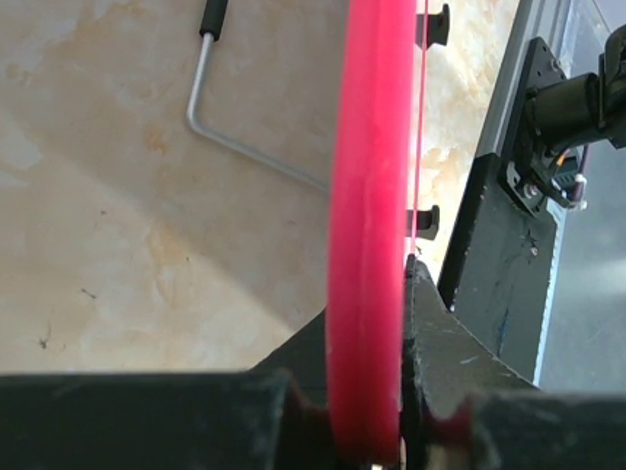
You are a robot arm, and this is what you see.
Q1. Judging by depth only, is pixel (37,328) nearer to the viewer than pixel (227,157)? Return JSON.
A1. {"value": true}

Q2. Camera distance of pixel (278,332), in centimeters? Return JSON.
A2. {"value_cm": 29.4}

Q3. State how much farther from the camera pixel (616,175) is than pixel (127,162). (in centimeters) Return JSON.
A3. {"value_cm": 40.4}

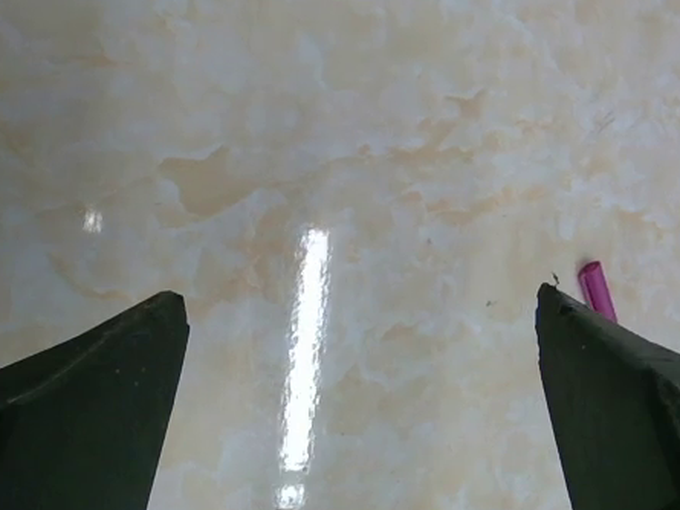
Q4. Judging by depth only, is pixel (453,182) nearer to the viewer than pixel (659,206)? Return JSON.
A4. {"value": true}

Q5. Camera distance of pixel (566,98), in centimeters? Return JSON.
A5. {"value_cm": 35.0}

